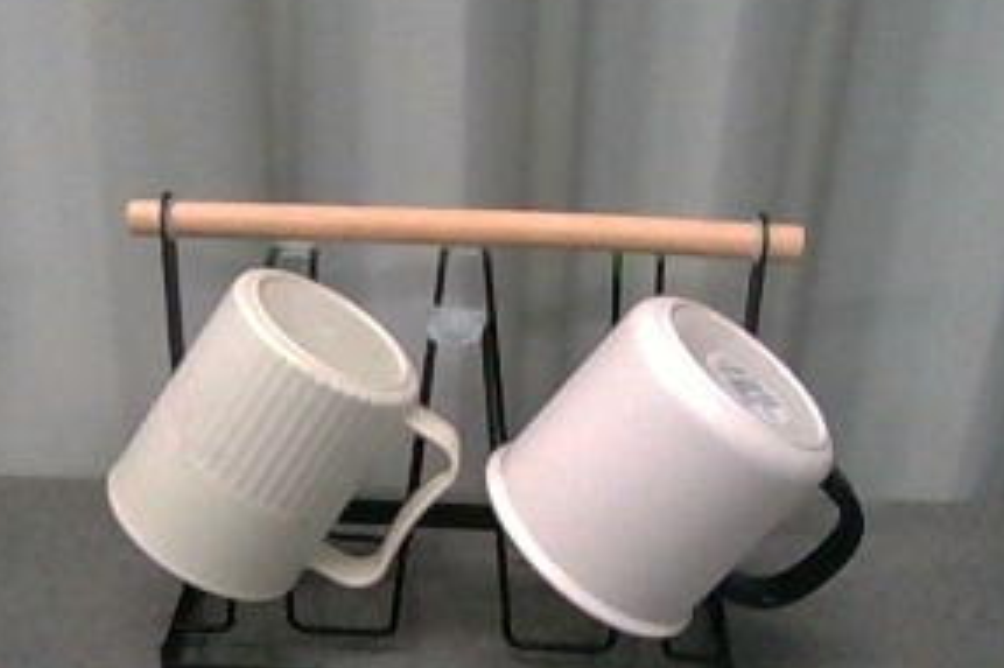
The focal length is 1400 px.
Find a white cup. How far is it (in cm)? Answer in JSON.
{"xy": [676, 445], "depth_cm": 45.2}
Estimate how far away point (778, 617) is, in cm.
60.2
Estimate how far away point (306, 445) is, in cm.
48.0
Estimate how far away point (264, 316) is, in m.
0.48
